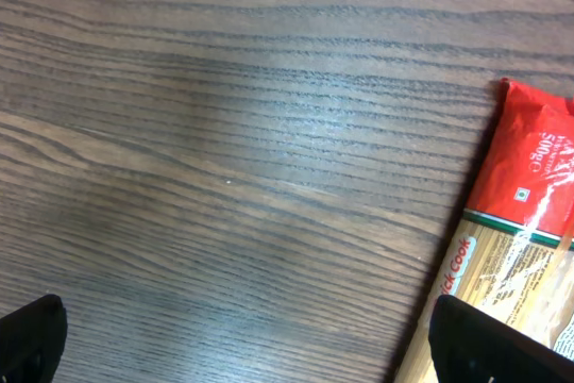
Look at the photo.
Operator check: the pasta package left or right of TCP? Return JSON.
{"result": "right"}
Robot, how far forward along the gripper's axis is the pasta package from your fingertips? Measure in m. Return JSON.
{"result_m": 0.063}
